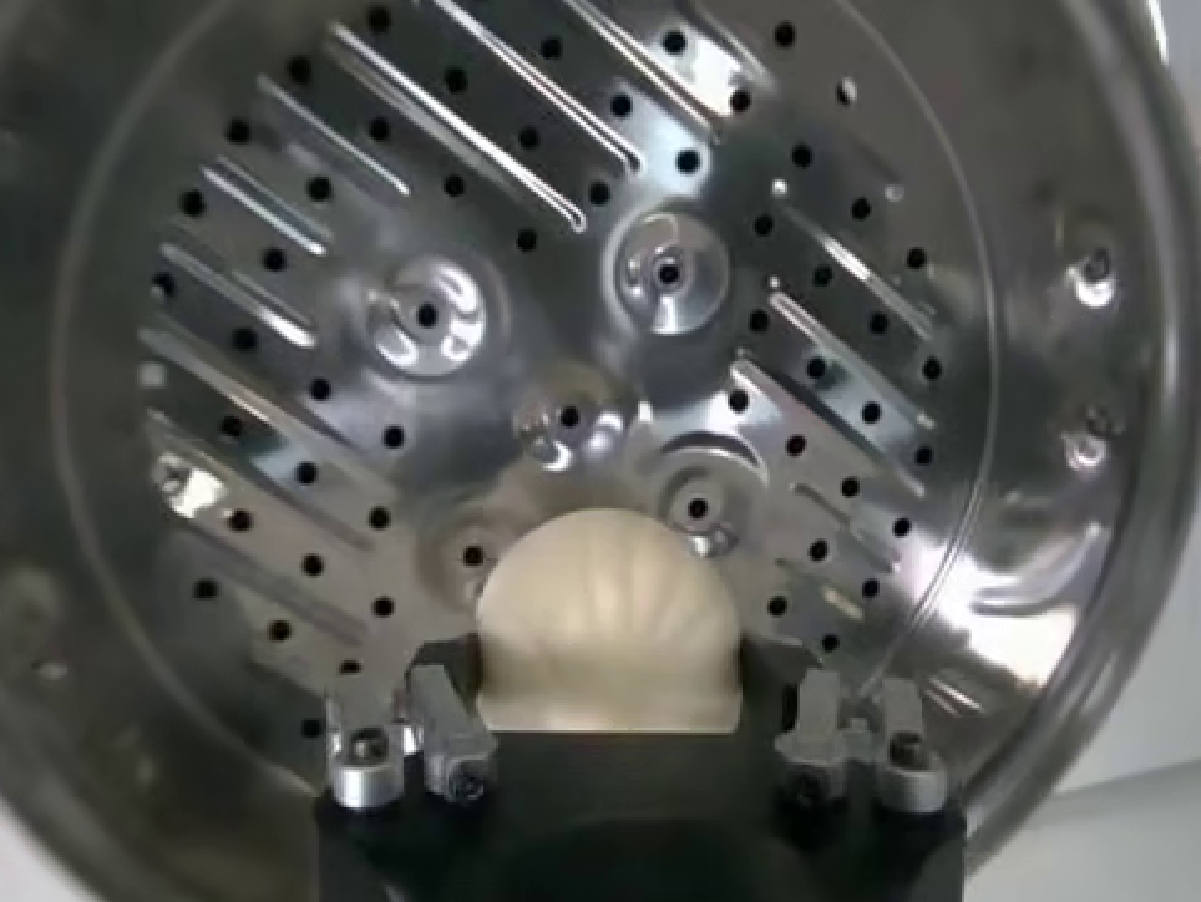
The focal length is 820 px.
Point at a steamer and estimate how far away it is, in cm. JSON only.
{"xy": [960, 300], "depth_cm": 25.8}
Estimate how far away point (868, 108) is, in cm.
24.1
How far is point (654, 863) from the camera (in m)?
0.127
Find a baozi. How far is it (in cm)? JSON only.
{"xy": [604, 624], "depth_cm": 21.0}
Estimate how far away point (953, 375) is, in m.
0.265
